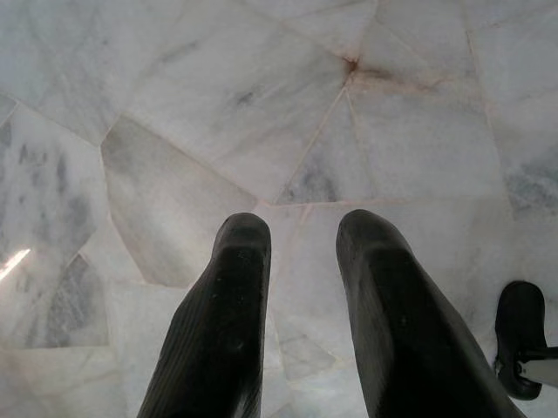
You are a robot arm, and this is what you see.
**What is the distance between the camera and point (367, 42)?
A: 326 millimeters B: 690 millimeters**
B

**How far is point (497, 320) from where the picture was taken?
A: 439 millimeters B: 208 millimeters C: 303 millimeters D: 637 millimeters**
D

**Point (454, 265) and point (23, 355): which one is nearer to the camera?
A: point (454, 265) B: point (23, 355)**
A

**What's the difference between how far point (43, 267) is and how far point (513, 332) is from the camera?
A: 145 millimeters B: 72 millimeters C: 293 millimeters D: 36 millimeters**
A

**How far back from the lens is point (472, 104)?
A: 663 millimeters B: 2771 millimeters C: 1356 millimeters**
A

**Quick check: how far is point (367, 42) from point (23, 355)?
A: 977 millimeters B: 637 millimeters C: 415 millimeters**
A

